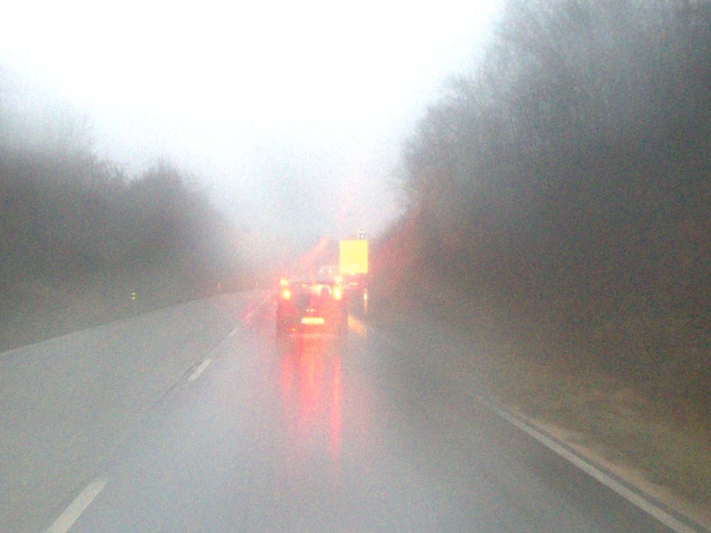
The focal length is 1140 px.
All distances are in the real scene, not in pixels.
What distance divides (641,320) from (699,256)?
5002mm

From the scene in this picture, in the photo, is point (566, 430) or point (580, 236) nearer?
point (566, 430)

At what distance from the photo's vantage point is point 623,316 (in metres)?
28.7

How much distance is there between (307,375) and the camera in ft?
82.6

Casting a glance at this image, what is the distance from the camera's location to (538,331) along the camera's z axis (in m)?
34.4

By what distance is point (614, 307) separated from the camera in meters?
28.8

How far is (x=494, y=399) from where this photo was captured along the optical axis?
586 inches

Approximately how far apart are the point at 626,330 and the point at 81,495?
784 inches

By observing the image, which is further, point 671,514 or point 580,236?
point 580,236

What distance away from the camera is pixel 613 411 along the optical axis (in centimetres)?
1308

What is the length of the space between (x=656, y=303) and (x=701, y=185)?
7.37m

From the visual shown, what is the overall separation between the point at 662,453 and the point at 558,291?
23.3 metres

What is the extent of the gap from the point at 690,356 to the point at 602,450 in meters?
13.4

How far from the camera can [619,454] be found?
10.2m

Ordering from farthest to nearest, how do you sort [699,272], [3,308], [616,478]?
[3,308], [699,272], [616,478]

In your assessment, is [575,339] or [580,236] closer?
[575,339]

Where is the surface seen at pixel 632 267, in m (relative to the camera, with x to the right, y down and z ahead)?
(6.56, 0.02, 27.31)

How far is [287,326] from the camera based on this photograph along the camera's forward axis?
82.4ft

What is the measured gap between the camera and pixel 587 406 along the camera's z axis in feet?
44.0

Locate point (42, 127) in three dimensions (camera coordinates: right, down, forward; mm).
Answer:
(-14935, -6325, 53778)

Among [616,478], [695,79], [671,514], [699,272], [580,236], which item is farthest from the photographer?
[580,236]

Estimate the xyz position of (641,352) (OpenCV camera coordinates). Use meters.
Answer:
(6.35, 1.83, 25.63)

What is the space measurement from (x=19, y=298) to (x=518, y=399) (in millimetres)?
25760
